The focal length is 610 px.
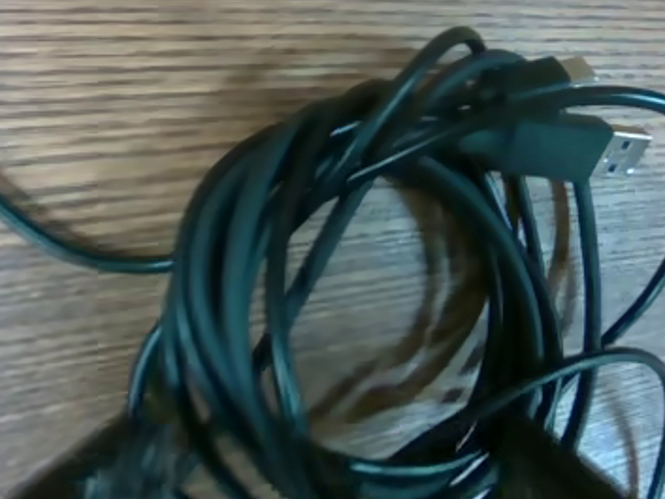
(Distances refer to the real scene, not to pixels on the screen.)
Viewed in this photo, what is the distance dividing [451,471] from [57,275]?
0.291 feet

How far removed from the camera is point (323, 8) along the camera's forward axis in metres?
0.131

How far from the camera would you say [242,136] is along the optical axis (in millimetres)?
127

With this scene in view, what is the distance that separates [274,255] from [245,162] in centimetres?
1.7

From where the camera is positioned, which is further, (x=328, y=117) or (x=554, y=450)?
(x=328, y=117)

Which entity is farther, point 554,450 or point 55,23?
point 55,23

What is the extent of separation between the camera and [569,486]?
2.72 inches

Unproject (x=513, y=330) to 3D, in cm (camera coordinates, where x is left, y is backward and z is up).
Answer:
(-4.2, -14.4, -1.9)

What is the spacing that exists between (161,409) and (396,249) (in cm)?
6.2

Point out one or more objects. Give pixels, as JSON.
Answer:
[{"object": "silver-tipped USB plug", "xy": [618, 149]}]

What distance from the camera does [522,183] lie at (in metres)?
0.151

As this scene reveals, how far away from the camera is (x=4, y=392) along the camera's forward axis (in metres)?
0.115

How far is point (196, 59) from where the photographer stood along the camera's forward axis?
4.81 inches

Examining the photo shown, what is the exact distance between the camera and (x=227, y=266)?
0.343 ft

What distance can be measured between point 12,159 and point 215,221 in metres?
0.040

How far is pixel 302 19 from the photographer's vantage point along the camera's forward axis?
130mm

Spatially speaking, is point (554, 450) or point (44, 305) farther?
point (44, 305)

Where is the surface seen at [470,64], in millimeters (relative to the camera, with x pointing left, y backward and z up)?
(-27, -118, 36)
